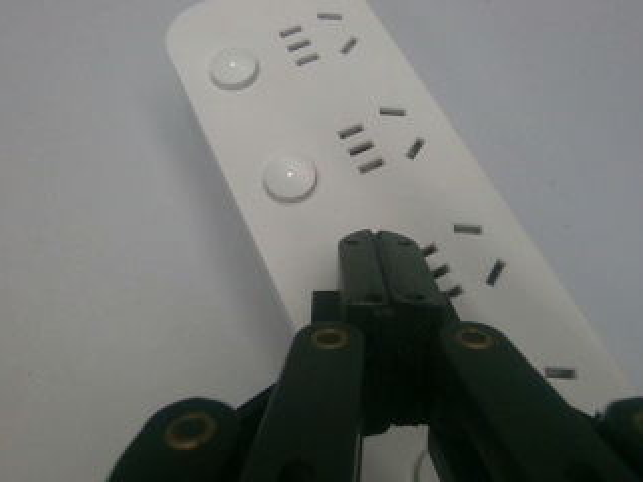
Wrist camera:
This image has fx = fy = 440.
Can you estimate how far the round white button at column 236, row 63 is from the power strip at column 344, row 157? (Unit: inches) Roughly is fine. about 2 inches
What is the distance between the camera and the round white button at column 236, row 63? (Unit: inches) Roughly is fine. about 5 inches
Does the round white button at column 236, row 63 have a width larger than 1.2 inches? no
